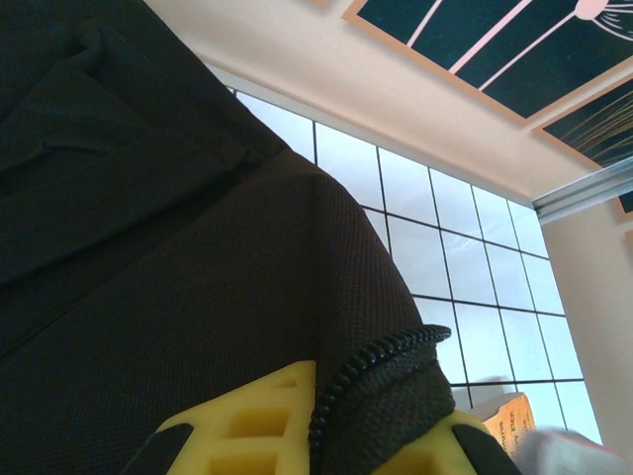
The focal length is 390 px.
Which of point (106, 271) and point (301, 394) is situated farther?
point (106, 271)

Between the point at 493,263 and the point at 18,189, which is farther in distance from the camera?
the point at 493,263

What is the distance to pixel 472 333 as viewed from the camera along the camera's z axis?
0.494 meters

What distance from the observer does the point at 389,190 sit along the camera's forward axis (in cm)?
49.8

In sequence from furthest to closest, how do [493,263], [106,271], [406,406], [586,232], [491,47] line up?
[586,232]
[493,263]
[491,47]
[106,271]
[406,406]

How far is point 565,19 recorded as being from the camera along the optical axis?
400 millimetres

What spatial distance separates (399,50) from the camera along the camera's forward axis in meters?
0.426

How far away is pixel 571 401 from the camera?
0.569 meters

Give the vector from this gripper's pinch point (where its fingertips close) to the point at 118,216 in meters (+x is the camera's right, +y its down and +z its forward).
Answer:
(-0.109, -0.047, 0.120)

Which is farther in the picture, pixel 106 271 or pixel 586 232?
pixel 586 232

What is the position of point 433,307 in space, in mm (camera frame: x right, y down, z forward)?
(143, 81, 469)

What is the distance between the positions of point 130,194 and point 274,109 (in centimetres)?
24.8

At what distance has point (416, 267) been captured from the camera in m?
0.478

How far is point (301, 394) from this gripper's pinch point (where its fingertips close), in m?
0.020

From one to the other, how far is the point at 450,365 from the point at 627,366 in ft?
1.308

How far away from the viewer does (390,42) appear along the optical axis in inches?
16.31

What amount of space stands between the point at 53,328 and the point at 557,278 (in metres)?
0.747

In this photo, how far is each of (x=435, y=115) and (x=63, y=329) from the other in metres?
0.492

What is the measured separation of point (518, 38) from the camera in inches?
16.49

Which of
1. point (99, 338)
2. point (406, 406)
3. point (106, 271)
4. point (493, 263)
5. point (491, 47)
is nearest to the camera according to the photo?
point (406, 406)

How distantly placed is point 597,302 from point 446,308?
1.272 feet

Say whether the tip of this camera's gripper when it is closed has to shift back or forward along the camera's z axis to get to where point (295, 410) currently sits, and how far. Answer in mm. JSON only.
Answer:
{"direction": "back", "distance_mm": 24}

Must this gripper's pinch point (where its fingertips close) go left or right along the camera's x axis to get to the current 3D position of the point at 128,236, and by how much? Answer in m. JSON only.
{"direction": "left", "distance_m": 0.106}

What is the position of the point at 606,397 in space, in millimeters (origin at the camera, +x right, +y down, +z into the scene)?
(477, 257, 633)

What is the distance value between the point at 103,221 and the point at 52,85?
100 millimetres

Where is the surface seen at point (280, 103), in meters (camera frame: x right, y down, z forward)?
(-0.039, -0.154, 0.441)

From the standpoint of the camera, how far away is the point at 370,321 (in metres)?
0.073
